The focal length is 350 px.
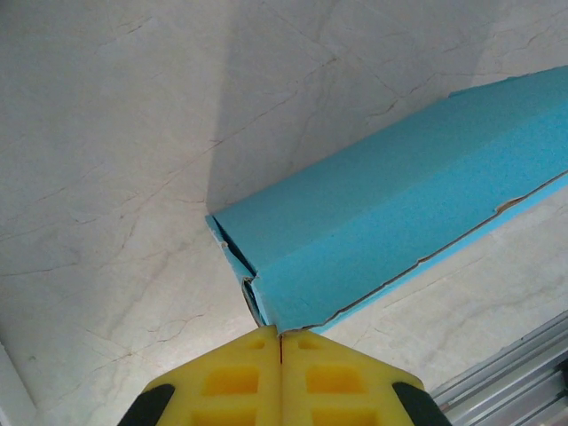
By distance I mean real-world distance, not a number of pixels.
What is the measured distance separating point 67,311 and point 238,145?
0.146 metres

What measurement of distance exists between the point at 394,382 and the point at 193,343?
196 mm

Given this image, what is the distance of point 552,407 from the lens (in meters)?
0.333

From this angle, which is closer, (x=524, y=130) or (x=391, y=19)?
(x=524, y=130)

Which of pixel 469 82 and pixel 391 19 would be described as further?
pixel 469 82

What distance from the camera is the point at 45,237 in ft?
0.662

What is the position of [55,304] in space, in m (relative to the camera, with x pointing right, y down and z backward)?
(-0.134, 0.055, -0.207)

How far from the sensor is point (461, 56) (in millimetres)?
263

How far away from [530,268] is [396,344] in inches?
5.72

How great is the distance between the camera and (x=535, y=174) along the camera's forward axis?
115 millimetres

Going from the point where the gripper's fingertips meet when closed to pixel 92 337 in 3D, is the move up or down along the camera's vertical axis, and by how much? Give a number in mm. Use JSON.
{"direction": "down", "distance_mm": 42}

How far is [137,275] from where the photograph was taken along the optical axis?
21.8cm

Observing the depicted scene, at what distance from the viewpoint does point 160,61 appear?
207mm

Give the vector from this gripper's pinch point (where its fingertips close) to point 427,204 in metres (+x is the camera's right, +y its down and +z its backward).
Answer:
(0.048, -0.038, -0.022)

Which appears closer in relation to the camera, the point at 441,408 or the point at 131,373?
the point at 131,373

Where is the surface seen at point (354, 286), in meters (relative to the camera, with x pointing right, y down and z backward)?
(0.021, 0.020, -0.098)

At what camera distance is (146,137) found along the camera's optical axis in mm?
210

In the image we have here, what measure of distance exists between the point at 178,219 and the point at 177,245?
1.7cm

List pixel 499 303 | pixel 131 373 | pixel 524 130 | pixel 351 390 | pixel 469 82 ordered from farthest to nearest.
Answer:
pixel 499 303
pixel 469 82
pixel 131 373
pixel 524 130
pixel 351 390

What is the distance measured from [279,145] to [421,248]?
0.146 metres

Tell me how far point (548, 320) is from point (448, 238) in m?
0.308

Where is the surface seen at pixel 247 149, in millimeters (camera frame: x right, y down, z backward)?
(-21, -42, -228)

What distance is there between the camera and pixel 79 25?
194 millimetres

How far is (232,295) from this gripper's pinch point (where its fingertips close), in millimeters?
149

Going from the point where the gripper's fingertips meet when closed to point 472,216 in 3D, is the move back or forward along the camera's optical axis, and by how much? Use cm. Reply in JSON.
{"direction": "forward", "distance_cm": 1.7}

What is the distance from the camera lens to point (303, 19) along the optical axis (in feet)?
0.745

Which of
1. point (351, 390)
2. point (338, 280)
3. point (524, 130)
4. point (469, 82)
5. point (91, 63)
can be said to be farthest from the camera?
point (469, 82)
